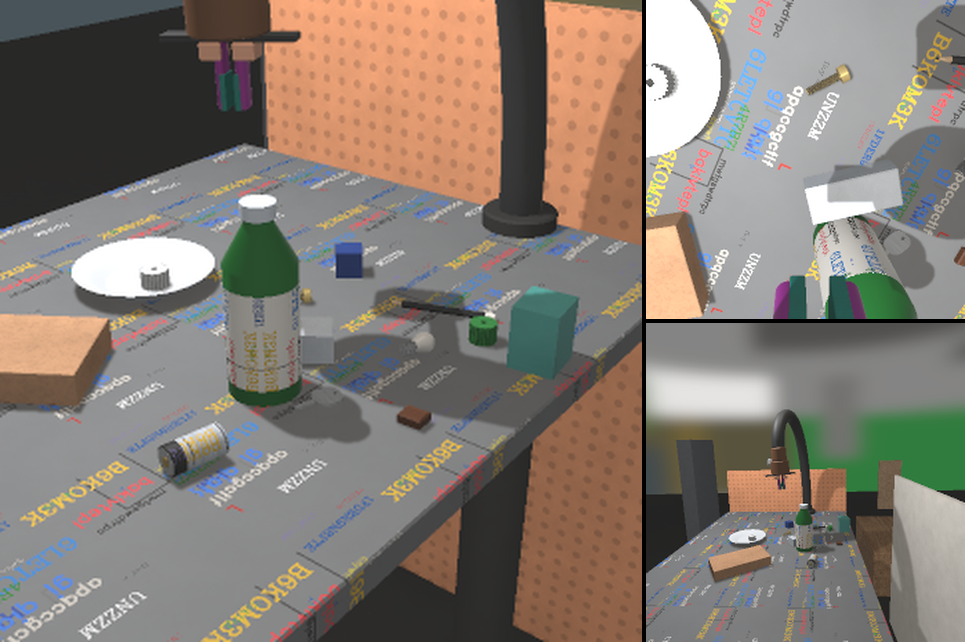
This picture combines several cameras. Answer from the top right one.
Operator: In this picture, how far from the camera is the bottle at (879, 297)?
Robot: 22.3 centimeters
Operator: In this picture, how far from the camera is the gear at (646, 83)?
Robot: 27.3 centimeters
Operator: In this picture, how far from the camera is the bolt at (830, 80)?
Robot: 29.4 centimeters
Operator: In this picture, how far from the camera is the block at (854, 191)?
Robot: 30.4 centimeters
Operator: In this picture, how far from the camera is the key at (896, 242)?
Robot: 35.4 centimeters
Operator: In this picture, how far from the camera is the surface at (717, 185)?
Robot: 32.6 centimeters
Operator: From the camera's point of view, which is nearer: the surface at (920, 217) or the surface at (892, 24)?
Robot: The surface at (892, 24)
